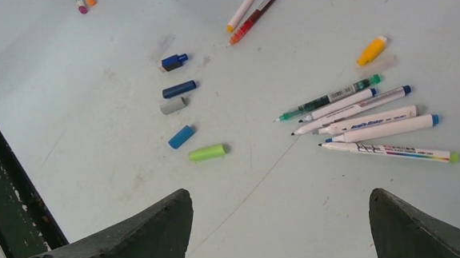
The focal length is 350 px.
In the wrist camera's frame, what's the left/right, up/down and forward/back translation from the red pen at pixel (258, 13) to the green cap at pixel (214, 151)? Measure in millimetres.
44 millimeters left, 179 millimeters down, 61 millimeters back

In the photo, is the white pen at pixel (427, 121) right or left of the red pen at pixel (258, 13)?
right

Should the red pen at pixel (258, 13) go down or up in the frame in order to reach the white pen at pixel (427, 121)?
down

